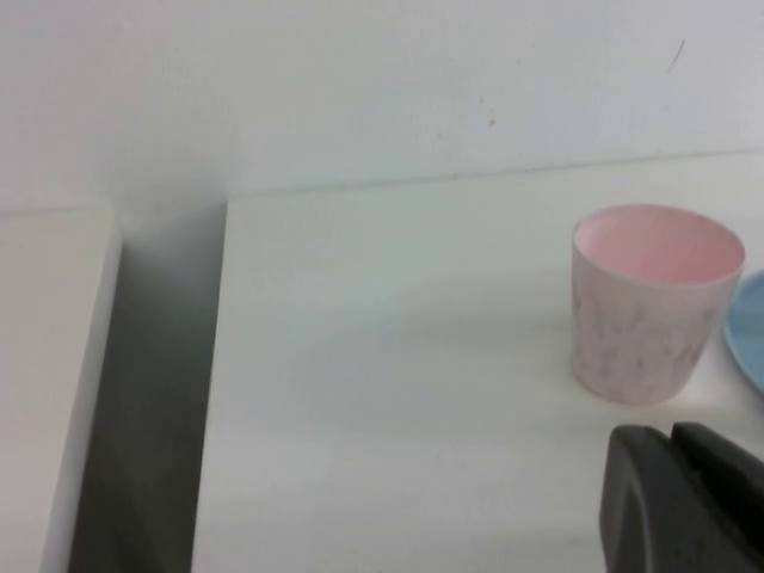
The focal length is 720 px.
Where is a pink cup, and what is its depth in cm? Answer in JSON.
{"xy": [653, 301], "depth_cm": 31.6}
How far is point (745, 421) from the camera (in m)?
0.358
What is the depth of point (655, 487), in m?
0.090
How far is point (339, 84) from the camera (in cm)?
55.0
